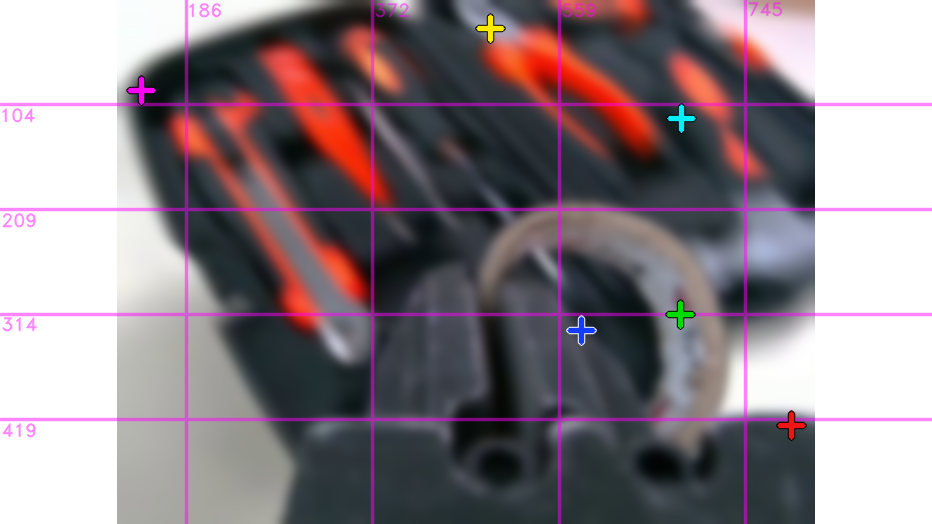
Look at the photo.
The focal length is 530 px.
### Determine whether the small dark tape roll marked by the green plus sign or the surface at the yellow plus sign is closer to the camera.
The small dark tape roll marked by the green plus sign, it seems.

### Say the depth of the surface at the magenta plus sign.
Its depth is about 23.4 cm.

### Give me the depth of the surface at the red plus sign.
Depth: 6.1 cm.

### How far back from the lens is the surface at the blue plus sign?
Looks like 7.6 cm.

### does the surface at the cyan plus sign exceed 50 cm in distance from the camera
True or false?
false

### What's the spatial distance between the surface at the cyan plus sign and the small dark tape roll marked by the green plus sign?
I'd say 17.4 cm.

